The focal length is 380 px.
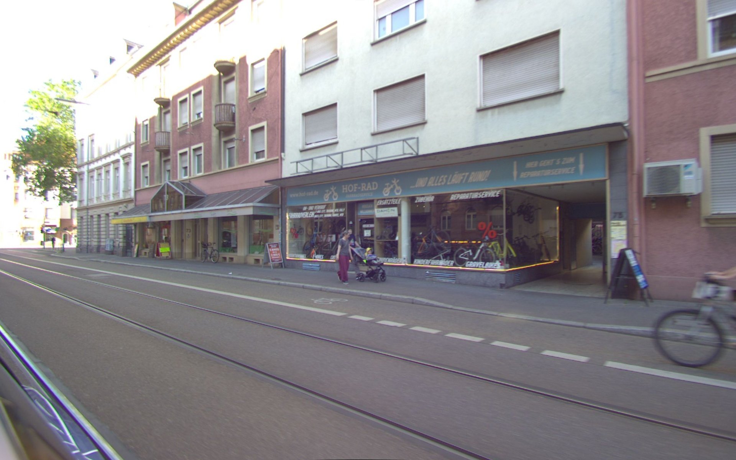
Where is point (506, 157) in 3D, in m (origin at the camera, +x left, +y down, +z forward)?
(-3.97, -1.91, 10.54)

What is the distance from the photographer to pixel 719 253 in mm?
7805

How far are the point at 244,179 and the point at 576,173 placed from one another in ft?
48.8

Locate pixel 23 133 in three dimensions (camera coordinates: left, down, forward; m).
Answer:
(37.15, -10.18, 42.01)

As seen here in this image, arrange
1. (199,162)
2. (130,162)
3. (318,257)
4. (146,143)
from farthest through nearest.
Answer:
(130,162) → (146,143) → (199,162) → (318,257)

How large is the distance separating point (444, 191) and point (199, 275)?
10.7m

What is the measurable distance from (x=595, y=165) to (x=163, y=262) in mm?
23491

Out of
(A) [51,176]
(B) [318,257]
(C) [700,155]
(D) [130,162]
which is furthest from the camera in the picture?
(A) [51,176]

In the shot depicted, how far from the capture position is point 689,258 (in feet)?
26.7

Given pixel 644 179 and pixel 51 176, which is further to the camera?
pixel 51 176

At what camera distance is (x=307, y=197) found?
52.5 feet

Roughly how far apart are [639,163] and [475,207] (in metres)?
9.64

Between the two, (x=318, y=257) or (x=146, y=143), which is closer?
(x=318, y=257)

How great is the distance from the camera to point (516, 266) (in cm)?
1141

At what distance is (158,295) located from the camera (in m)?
9.99

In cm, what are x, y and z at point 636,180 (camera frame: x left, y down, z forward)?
(-614, -105, 857)

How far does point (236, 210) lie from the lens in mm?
16808

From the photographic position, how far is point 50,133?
124 feet

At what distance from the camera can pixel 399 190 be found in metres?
12.9

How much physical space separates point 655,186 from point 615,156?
1.15 meters

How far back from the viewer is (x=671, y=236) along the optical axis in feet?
27.3

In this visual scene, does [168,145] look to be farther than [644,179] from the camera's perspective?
Yes

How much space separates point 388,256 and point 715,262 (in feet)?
28.0
